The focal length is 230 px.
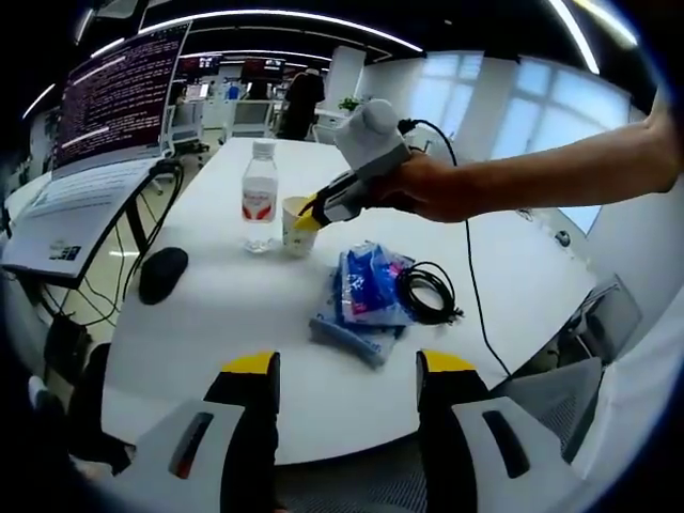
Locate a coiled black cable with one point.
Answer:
(430,292)

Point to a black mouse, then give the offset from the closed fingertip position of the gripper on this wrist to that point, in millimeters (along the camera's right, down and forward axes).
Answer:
(164, 273), offset (-251, -25, 109)

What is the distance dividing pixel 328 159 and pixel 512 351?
867 mm

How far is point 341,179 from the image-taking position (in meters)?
0.287

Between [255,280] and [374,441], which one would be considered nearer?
[374,441]

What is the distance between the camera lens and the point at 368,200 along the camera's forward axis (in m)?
0.252

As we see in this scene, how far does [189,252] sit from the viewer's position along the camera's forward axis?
304mm

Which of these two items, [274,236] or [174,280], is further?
[274,236]

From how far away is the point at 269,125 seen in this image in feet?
7.194

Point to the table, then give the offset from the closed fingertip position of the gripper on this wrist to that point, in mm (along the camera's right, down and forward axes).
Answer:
(214,310), offset (-168, 21, 121)

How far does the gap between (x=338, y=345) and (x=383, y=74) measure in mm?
6582

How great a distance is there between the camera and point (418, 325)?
12.20 inches

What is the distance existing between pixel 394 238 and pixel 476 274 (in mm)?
209

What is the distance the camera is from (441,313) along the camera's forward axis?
31.9cm

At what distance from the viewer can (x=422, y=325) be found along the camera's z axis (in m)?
0.312

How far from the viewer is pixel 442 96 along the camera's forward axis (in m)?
2.992

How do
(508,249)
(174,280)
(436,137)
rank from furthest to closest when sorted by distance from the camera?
(436,137), (508,249), (174,280)

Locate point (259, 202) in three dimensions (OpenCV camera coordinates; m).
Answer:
(-0.123, -0.071, 0.288)

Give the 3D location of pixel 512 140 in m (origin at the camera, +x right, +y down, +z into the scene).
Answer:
(2.070, -1.437, 2.013)

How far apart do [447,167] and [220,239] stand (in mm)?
359
